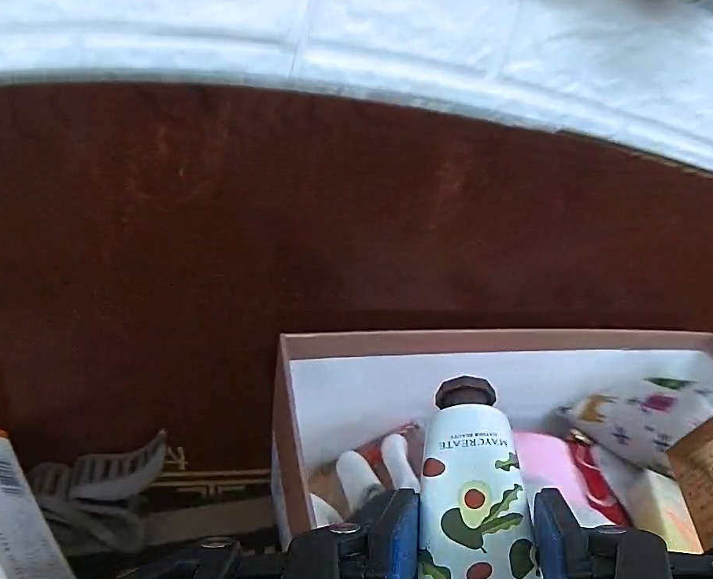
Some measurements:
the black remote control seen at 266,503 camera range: not in view
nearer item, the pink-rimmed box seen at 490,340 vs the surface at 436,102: the surface at 436,102
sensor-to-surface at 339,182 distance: 26.7 centimeters
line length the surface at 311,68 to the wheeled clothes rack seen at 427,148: no wheeled clothes rack in this image
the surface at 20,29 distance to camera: 21.4 centimeters
